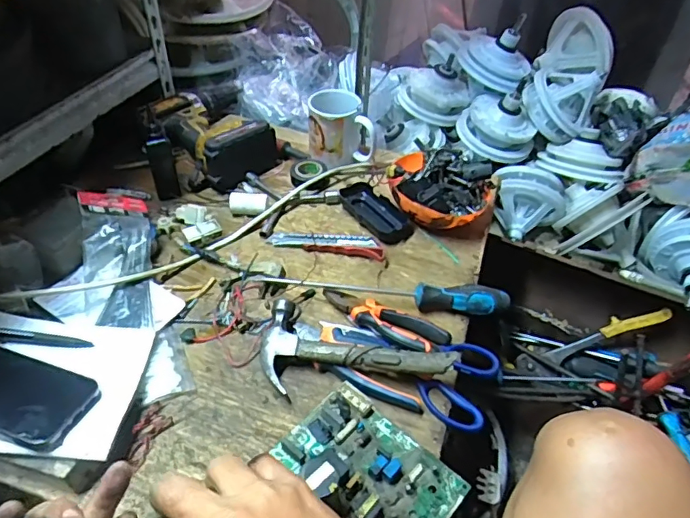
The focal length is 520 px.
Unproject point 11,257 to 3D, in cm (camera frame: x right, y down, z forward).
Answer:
(-38.2, -0.1, 59.5)

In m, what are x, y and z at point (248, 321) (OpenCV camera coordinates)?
(-0.114, 0.074, 0.610)

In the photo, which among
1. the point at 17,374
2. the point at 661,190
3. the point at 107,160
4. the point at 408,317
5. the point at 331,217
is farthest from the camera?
the point at 107,160

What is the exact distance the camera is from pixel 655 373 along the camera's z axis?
79.2cm

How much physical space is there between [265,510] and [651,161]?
787mm

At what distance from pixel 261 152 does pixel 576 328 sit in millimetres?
608

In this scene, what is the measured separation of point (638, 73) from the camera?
47.05 inches

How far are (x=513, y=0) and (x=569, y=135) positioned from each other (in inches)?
18.65

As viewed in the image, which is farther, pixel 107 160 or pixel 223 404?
pixel 107 160

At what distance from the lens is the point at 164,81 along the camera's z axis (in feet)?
3.08

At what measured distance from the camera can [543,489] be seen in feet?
1.22

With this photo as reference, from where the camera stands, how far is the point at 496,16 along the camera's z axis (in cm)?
124.7

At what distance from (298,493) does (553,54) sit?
0.96 m

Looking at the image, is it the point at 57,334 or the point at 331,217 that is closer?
the point at 57,334

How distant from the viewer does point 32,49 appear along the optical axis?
737mm

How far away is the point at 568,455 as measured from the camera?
0.36m

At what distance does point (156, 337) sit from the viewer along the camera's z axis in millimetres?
579

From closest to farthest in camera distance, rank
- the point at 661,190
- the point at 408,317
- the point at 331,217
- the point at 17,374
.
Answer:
the point at 17,374 < the point at 408,317 < the point at 331,217 < the point at 661,190

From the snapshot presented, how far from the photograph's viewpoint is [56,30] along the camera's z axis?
0.76 metres

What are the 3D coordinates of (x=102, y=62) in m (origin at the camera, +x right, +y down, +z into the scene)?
(-0.387, -0.313, 0.830)

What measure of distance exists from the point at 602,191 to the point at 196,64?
0.78 metres

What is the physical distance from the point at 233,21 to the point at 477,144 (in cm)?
52.6

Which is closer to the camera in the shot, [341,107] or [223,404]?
[223,404]
